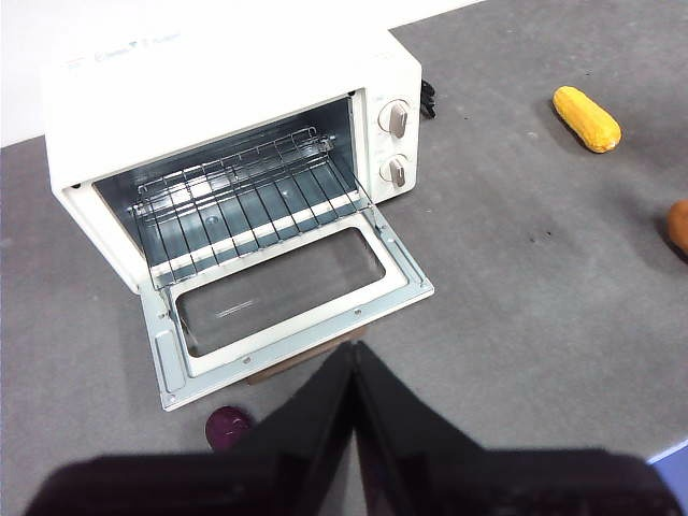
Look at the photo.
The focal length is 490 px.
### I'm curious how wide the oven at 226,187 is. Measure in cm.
Just about 35.6 centimeters.

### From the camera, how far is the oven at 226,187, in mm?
630 millimeters or so.

